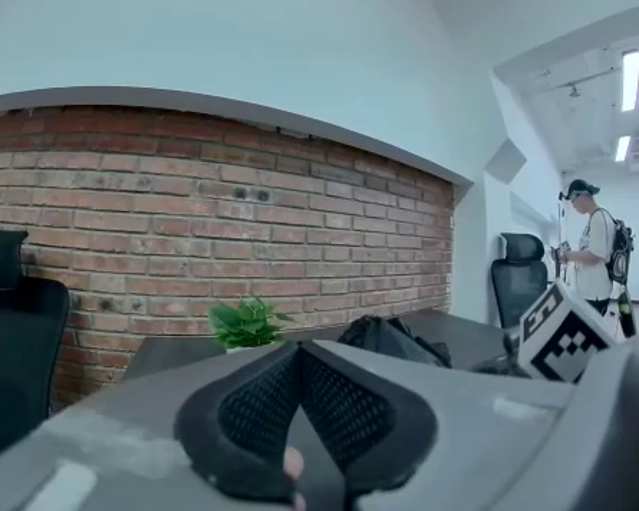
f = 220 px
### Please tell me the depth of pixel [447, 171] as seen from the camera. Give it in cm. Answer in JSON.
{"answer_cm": 89.3}

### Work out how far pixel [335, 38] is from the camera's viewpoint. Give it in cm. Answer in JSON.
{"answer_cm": 54.2}

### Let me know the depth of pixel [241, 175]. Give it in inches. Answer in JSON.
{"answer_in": 23.2}

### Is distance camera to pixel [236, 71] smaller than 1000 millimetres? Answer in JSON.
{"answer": true}

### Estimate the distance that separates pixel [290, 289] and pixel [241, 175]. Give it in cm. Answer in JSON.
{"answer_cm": 39.0}

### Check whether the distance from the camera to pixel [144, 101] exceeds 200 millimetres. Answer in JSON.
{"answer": true}

